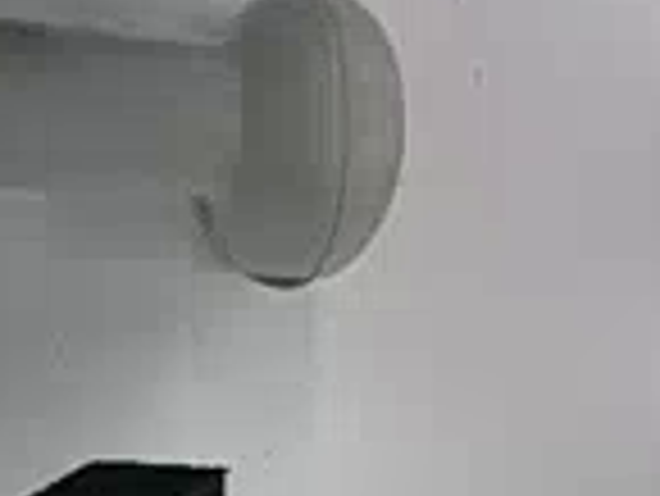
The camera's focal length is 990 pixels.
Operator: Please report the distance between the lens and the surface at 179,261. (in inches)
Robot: 10.6 inches
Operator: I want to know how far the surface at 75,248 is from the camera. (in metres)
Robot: 0.252 metres
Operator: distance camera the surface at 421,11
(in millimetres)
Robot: 329 millimetres
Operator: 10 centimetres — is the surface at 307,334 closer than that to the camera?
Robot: No
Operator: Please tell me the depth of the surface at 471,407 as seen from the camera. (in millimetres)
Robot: 342 millimetres
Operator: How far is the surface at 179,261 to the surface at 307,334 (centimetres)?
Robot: 4.6 centimetres
